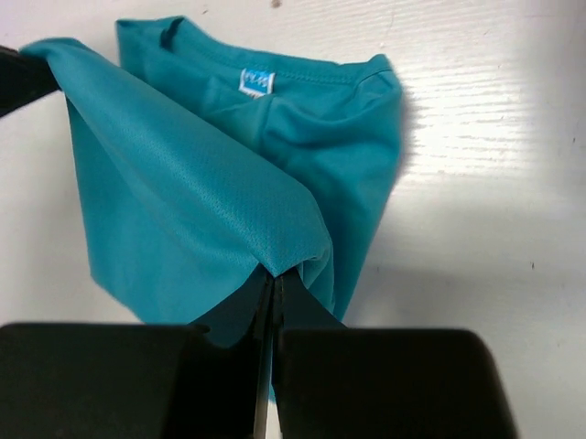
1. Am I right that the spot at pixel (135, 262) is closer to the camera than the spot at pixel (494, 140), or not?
No.
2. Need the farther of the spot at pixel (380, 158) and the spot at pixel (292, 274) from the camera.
The spot at pixel (380, 158).
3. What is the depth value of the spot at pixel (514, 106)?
18.3cm.
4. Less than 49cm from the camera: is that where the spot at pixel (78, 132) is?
Yes.
